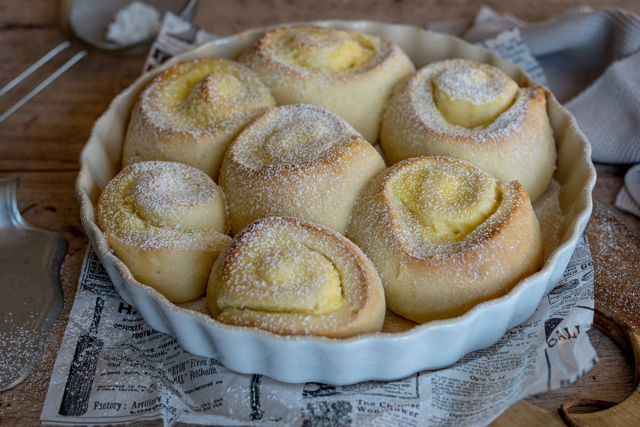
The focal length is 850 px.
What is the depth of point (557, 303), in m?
0.46
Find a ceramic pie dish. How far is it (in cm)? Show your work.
Pixel: (359, 347)
Opposite edges: (98, 255), (578, 236)
Span in pixels = √((578 - 98)² + (255 - 236)²) = 480 px
Real span ≈ 24.7 cm
Distance from the camera = focal length · real span / span in pixels = 850 · 24.7 / 480 = 43.7 cm
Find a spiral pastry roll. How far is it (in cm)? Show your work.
Pixel: (444, 235)
Opposite edges: (350, 222), (542, 252)
Span in pixels = √((542 - 350)² + (252 - 222)²) = 194 px
Real span ≈ 10.4 cm
Distance from the camera = focal length · real span / span in pixels = 850 · 10.4 / 194 = 45.6 cm
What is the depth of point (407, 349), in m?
0.42
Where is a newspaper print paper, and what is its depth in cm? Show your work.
Pixel: (228, 397)
Opposite edges: (59, 355), (589, 347)
Span in pixels = √((589 - 59)² + (355 - 347)²) = 530 px
Real span ≈ 27.4 cm
Distance from the camera = focal length · real span / span in pixels = 850 · 27.4 / 530 = 43.9 cm
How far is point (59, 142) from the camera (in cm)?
62.5
